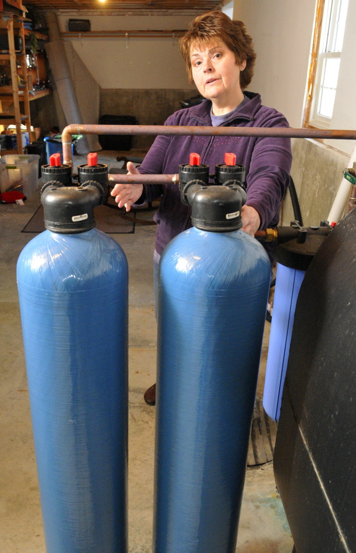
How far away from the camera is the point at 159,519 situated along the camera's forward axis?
1.12 metres

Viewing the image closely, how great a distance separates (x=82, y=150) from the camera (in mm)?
8141

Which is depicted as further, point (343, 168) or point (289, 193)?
point (289, 193)

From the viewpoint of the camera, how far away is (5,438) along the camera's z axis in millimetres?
1877

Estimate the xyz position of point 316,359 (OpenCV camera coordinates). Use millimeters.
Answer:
(271, 162, 860)

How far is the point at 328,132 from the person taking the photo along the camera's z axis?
112cm

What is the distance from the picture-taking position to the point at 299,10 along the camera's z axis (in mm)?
3387

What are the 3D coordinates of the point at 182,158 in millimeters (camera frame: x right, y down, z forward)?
(17, -406, 1517)

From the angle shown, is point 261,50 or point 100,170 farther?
point 261,50

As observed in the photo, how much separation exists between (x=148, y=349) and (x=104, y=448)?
1535 mm

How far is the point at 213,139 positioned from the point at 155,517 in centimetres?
115

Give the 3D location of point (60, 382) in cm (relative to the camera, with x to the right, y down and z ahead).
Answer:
(-24, 22, 90)

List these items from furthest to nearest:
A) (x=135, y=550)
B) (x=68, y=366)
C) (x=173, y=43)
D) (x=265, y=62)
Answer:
1. (x=173, y=43)
2. (x=265, y=62)
3. (x=135, y=550)
4. (x=68, y=366)

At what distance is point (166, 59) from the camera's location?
9180 mm

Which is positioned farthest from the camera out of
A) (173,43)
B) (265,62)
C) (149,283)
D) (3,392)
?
(173,43)

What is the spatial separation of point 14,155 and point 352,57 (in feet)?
14.7

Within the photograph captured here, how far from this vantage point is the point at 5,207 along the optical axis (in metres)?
5.07

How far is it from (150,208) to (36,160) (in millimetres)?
1708

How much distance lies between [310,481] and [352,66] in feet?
7.46

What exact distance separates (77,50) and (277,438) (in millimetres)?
9723

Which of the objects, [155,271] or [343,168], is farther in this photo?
[343,168]

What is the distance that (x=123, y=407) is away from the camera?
1.02m

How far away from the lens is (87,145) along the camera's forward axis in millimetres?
8289
